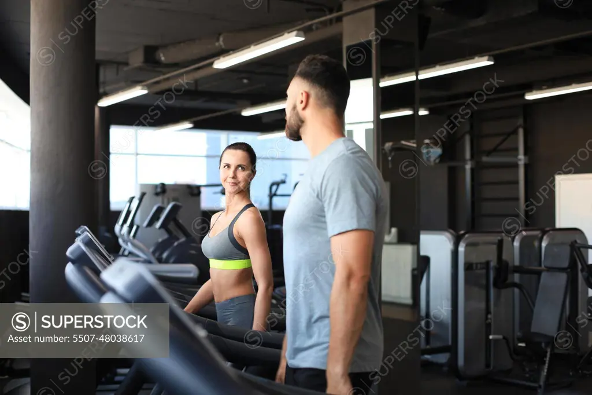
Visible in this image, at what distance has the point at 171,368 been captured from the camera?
1071 millimetres

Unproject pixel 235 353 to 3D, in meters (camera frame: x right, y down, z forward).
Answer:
(-0.17, 0.44, 1.81)

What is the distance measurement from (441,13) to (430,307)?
132 inches

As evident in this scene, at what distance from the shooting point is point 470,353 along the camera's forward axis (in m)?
5.63

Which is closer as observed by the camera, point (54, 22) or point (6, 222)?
point (54, 22)

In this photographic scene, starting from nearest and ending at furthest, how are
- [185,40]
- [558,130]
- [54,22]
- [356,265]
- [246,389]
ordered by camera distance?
[246,389], [356,265], [54,22], [185,40], [558,130]

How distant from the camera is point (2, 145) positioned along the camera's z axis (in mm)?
7410

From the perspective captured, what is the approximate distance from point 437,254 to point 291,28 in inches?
113

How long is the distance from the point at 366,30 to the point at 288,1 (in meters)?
1.71

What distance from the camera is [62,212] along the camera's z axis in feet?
11.8

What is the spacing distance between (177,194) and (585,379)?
18.8 ft

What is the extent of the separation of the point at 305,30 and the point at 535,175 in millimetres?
5720

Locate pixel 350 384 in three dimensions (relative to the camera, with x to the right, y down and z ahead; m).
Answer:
(0.12, 0.41, 1.43)

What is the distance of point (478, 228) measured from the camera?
40.5 feet

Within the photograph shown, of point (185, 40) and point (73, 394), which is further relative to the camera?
point (185, 40)

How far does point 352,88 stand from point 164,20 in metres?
3.49

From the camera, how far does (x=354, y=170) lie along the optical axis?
4.77ft

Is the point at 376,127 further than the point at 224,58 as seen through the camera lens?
No

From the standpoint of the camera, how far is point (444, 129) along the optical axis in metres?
13.3

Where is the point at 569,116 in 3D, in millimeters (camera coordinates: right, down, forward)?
(4601, -1358, 10891)

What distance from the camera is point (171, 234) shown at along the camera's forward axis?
8438 millimetres

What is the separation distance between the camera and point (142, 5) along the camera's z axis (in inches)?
295

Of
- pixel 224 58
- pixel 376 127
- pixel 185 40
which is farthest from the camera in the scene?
pixel 185 40
